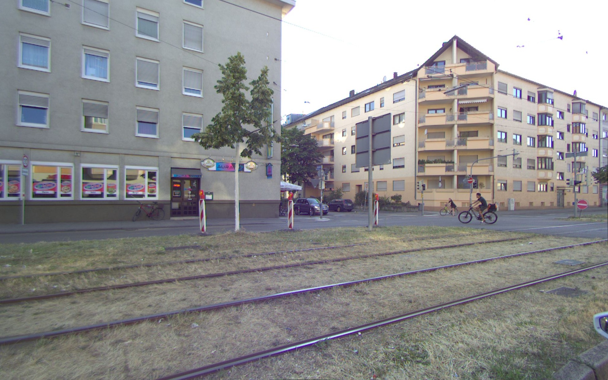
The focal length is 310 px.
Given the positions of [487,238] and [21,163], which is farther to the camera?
[21,163]

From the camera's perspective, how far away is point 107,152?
1701 cm

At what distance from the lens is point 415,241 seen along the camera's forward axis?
30.7 ft

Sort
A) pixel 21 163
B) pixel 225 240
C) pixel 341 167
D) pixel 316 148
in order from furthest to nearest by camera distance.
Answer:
1. pixel 316 148
2. pixel 341 167
3. pixel 21 163
4. pixel 225 240

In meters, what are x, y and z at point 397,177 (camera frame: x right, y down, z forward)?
(11.74, -1.88, 40.14)

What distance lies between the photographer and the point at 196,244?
804 centimetres

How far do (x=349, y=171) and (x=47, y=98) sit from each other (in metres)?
38.2

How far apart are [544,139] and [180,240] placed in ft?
158

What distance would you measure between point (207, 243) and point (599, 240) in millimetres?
12008

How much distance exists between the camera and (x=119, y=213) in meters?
17.3

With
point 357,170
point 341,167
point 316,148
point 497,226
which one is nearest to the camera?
point 497,226

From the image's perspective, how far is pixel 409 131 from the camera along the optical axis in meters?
38.6

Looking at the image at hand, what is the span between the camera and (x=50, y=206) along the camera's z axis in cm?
1573

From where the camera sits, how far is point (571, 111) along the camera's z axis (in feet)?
150

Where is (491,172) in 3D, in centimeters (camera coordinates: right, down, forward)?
(2150, -217, 3619)

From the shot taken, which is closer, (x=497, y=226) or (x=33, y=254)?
(x=33, y=254)

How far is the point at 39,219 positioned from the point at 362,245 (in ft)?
53.7

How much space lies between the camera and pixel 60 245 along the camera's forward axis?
7362mm

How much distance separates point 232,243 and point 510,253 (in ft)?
22.7

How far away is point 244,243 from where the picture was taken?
842 cm

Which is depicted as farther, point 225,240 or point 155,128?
point 155,128

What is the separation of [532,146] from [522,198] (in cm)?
696

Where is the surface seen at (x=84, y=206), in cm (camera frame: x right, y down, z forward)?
(-1173, 72, 1646)
